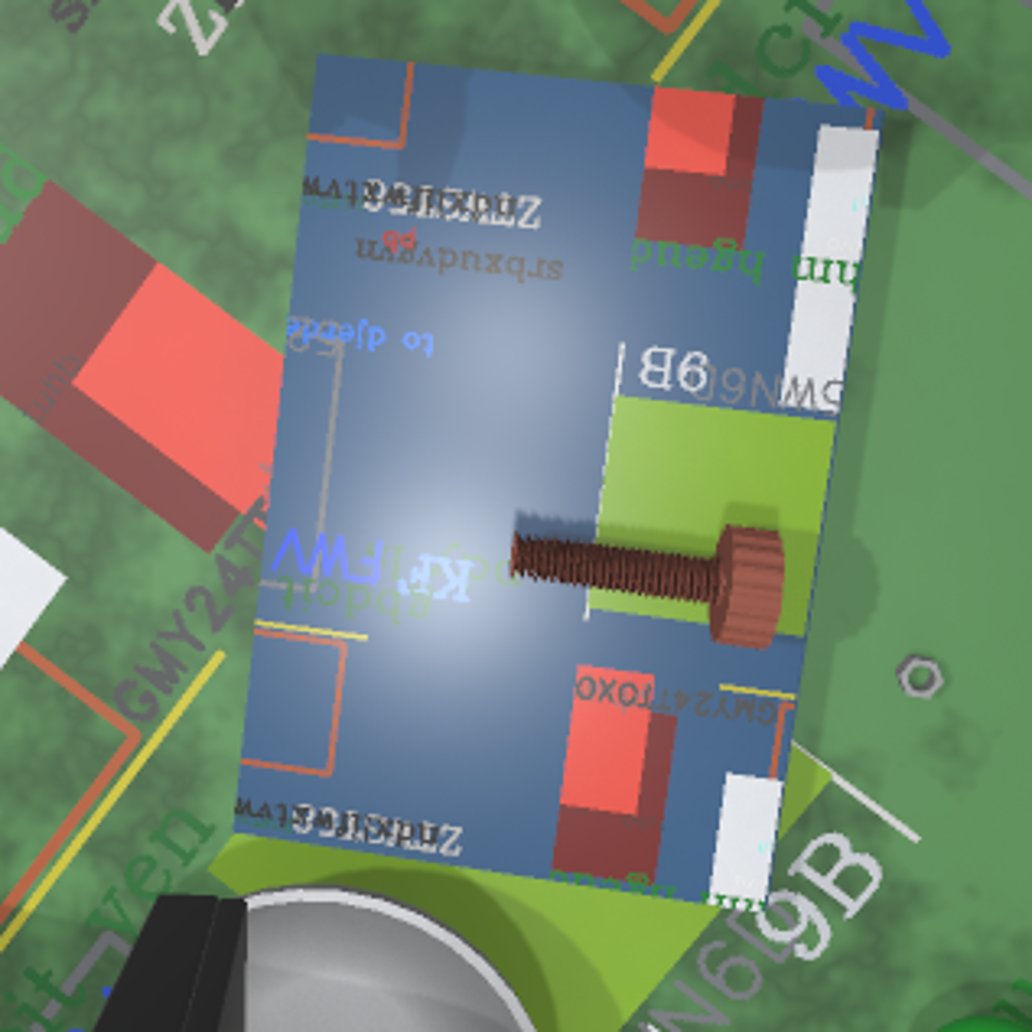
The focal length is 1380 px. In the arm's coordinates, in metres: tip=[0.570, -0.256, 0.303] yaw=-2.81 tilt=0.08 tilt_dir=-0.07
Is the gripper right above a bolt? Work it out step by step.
Bolt: pixel (724, 581)
Going straight down, the gripper lands at: (554, 512)
Gap right in the image ≈ 0.039 m
Gap up in the image ≈ -0.011 m
Image right, in the arm's axes = (cos(yaw), sin(yaw)) = (cos(-2.81), sin(-2.81)) = (-0.946, -0.326)
Image up, in the arm's axes = (-sin(yaw), cos(yaw)) = (0.326, -0.946)
Move = gap right × image right + gap up × image up = 0.039 × (-0.946, -0.326) + (-0.011) × (0.326, -0.946) = (-0.040, -0.002) m
Target = tip + move = (0.570, -0.256) + (-0.040, -0.002) = (0.530, -0.258) m
Distance to move = √((-0.040)² + (-0.002)²) = 0.040 m
Lined up (within 0.02 m)? 0.040 ≥ 0.02, so no
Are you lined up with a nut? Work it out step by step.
Nut: pixel (932, 675)
Going straight down, the gripper lands at: (554, 512)
Gap right in the image ≈ 0.099 m
Gap up in the image ≈ -0.041 m
Image right, in the arm's axes = (cos(yaw), sin(yaw)) = (cos(-2.81), sin(-2.81)) = (-0.946, -0.326)
Image up, in the arm's axes = (-sin(yaw), cos(yaw)) = (0.326, -0.946)
Move = gap right × image right + gap up × image up = 0.099 × (-0.946, -0.326) + (-0.041) × (0.326, -0.946) = (-0.107, 0.007) m
Target = tip + move = (0.570, -0.256) + (-0.107, 0.007) = (0.463, -0.249) m
Distance to move = √((-0.107)² + 0.007²) = 0.107 m
Lined up (within 0.02 m)? 0.107 ≥ 0.02, so no
